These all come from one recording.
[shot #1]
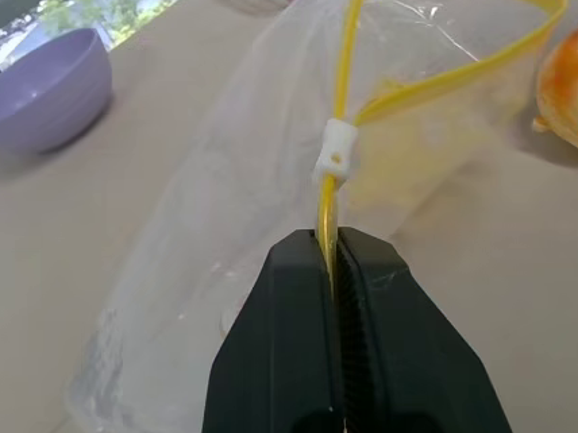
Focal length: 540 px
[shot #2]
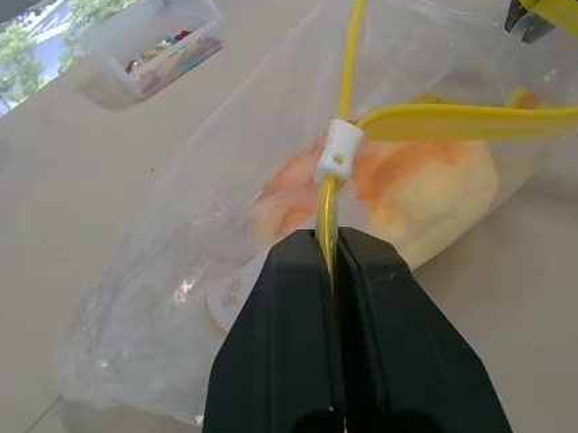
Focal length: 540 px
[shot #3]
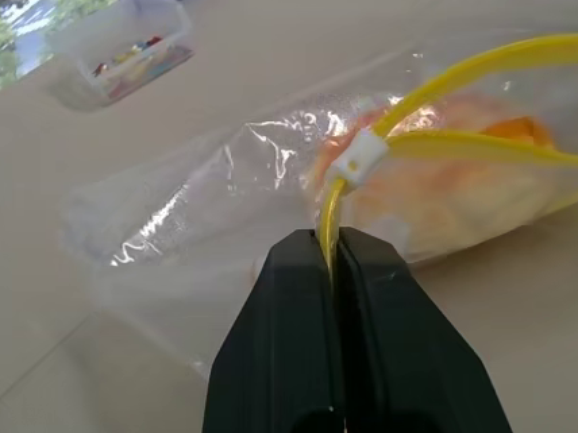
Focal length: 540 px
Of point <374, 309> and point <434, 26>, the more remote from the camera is point <434, 26>.
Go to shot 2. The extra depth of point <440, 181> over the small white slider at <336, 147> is three inches.
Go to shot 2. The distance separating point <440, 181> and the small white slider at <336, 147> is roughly three inches.
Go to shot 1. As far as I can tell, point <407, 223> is nine inches from the camera.
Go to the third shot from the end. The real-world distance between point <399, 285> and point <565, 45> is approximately seven inches.
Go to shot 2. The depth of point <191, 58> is eighteen inches.
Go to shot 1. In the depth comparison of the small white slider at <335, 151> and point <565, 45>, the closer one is the small white slider at <335, 151>.
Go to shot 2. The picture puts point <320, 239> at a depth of four inches.
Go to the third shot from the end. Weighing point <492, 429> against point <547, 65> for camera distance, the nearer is point <492, 429>.
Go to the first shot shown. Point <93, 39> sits seventeen inches from the camera.
